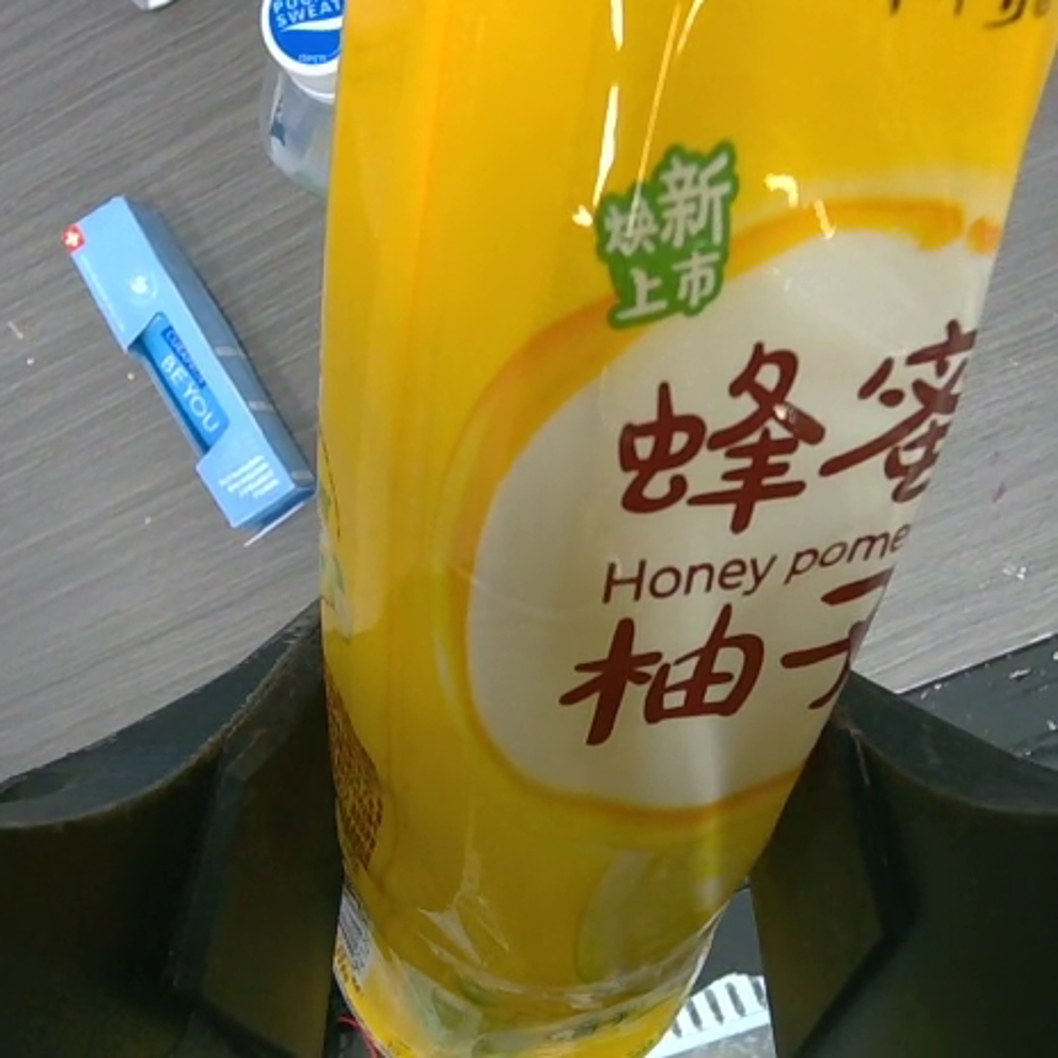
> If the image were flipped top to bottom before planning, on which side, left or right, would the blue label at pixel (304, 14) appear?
Left
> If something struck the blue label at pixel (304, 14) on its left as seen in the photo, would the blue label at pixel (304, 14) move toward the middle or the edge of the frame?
The middle
